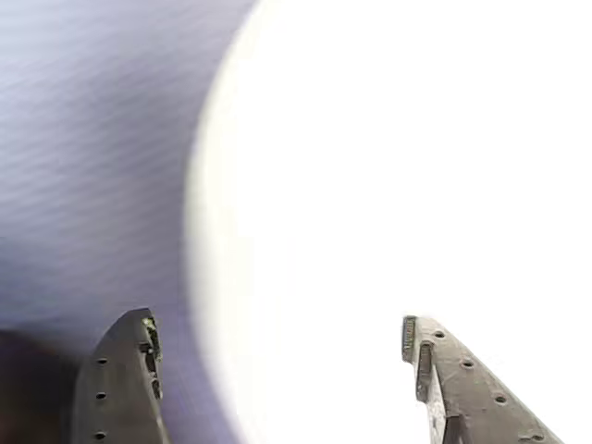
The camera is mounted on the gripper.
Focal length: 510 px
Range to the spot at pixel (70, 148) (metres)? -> 0.157
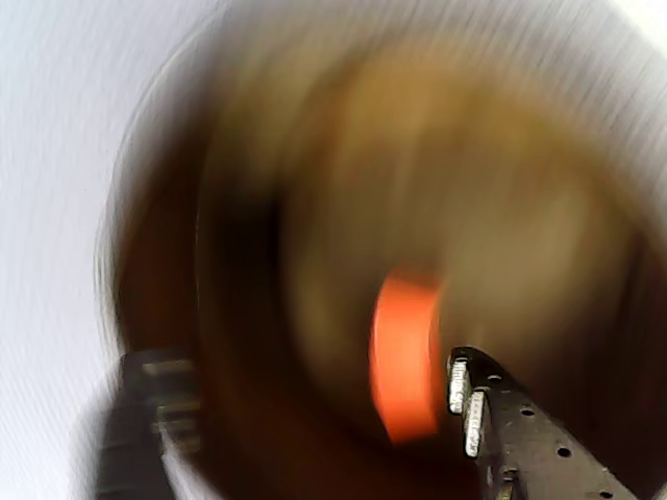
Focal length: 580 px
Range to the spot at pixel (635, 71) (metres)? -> 0.183
